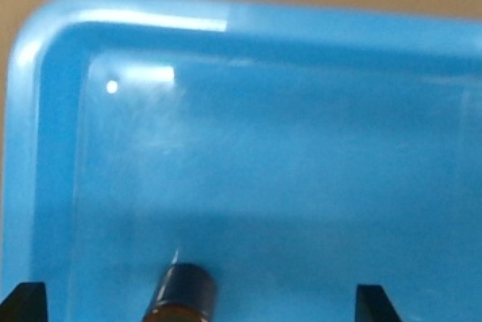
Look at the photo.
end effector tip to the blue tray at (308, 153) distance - 10.2 cm.
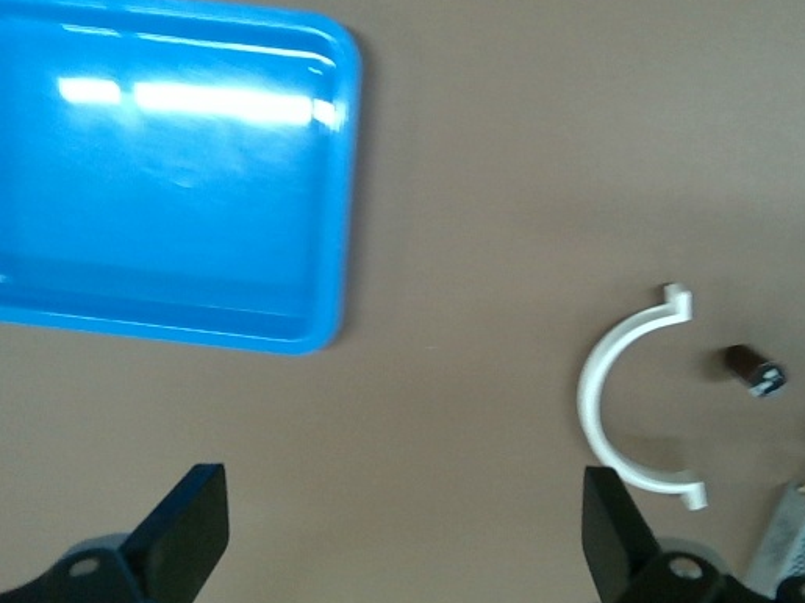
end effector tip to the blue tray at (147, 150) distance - 42.5 cm.
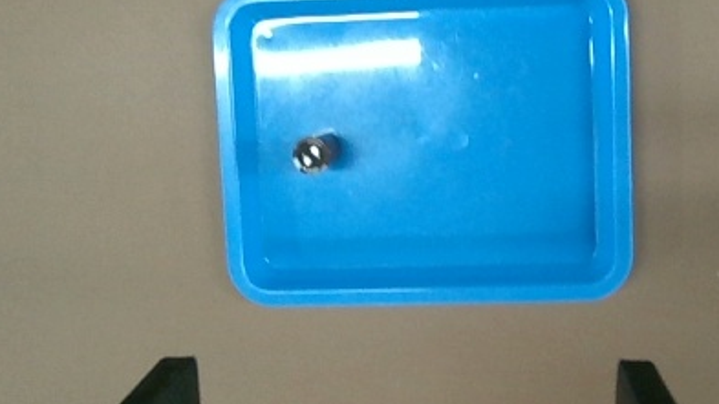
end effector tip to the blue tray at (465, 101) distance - 43.9 cm.
